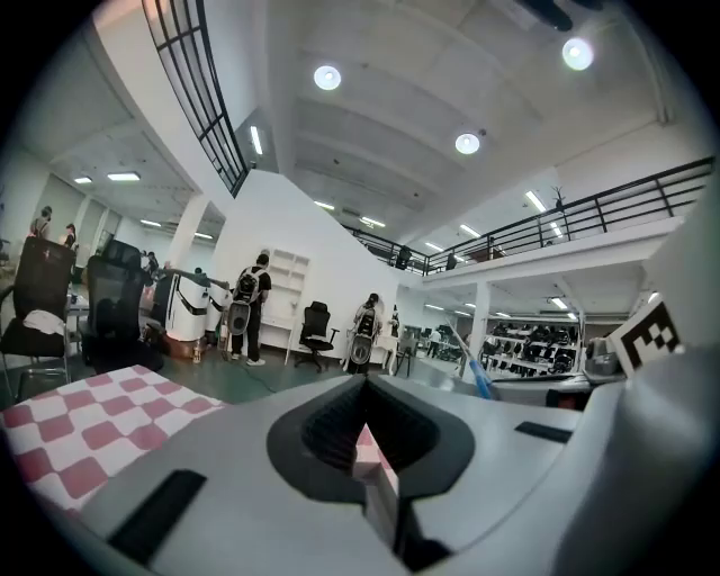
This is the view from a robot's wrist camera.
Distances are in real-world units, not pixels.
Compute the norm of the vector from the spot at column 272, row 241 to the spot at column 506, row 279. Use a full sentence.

The spot at column 272, row 241 and the spot at column 506, row 279 are 4.59 m apart.

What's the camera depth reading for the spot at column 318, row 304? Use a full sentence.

From the viewpoint of this photo, the spot at column 318, row 304 is 3.02 m away.

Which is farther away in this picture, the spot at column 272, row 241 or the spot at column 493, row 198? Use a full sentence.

Of the spot at column 272, row 241 and the spot at column 493, row 198, the more remote from the camera is the spot at column 493, row 198.

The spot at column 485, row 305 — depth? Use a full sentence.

The picture puts the spot at column 485, row 305 at a depth of 3.13 m.

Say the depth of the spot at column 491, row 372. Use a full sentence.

Looking through the camera, the spot at column 491, row 372 is about 2.97 m away.

